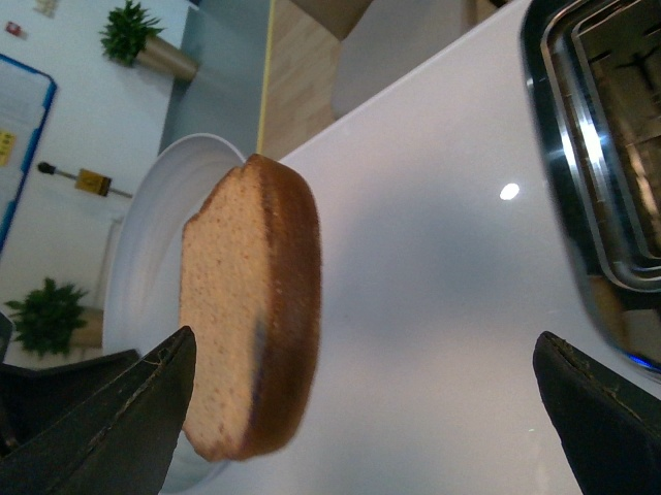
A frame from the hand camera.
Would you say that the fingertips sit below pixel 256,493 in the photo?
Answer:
no
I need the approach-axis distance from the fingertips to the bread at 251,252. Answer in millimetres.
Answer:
58 mm
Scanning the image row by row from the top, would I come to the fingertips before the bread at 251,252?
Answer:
no
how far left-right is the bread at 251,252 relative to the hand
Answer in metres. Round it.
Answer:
left 0.04 m
